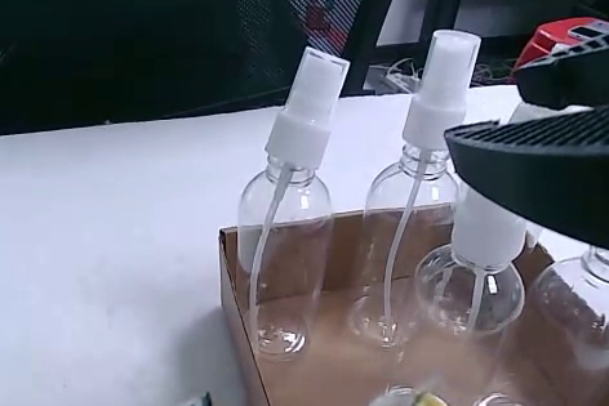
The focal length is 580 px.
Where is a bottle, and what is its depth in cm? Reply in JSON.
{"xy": [285, 208], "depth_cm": 25.0}
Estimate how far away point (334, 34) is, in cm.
70.3
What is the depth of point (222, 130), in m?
0.498
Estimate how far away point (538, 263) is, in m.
0.297
